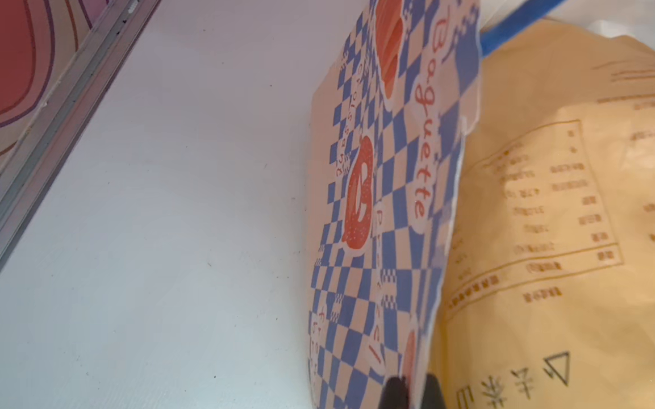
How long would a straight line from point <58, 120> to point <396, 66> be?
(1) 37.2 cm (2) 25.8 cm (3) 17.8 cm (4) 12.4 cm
(1)
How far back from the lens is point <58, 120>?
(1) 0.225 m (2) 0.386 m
(2)
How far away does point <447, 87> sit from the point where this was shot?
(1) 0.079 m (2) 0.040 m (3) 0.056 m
(1)
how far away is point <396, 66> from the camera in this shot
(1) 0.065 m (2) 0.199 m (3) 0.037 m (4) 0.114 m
(4)
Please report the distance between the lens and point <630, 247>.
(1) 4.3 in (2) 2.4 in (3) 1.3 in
(1)
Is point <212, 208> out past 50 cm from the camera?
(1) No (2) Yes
(1)
